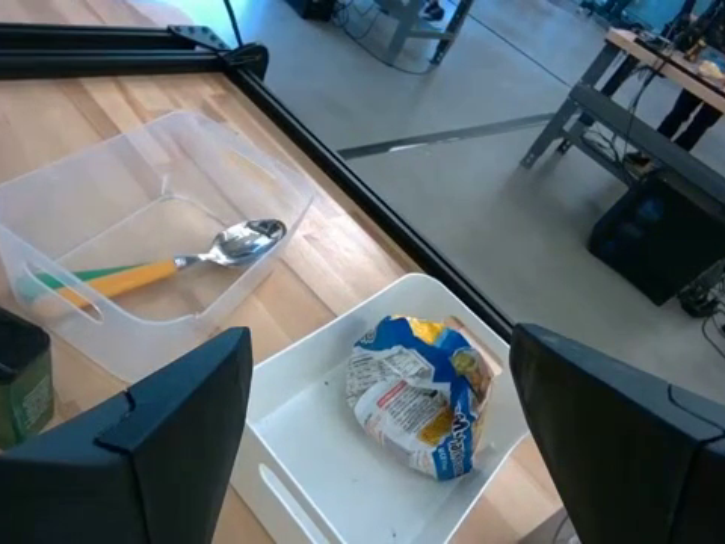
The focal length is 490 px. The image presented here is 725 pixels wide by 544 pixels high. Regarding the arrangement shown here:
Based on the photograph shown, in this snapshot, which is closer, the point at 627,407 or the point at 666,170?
the point at 627,407

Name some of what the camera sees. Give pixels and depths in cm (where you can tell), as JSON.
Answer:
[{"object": "crumpled snack bag", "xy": [417, 395], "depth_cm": 31.3}, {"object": "clear tub", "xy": [32, 204]}]

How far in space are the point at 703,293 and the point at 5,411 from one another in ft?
9.614

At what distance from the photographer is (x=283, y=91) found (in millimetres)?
2517

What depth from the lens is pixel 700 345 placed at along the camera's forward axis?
7.841 ft

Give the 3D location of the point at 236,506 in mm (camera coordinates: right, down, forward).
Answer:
(-77, 143, 295)

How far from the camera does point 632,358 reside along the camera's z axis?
6.898ft

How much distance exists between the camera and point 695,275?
2.298m

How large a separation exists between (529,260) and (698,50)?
130.6 centimetres

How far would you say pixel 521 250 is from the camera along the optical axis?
2349mm

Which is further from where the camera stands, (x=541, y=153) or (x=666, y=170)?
(x=541, y=153)

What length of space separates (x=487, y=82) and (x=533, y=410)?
4.089 m

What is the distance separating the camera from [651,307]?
2.454m

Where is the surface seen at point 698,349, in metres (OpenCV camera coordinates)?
(1.587, 0.367, 2.353)

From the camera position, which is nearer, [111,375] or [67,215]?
[111,375]

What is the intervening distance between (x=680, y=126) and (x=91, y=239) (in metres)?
3.406

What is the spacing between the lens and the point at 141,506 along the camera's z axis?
0.060 metres

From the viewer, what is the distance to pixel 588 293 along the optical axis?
7.602ft
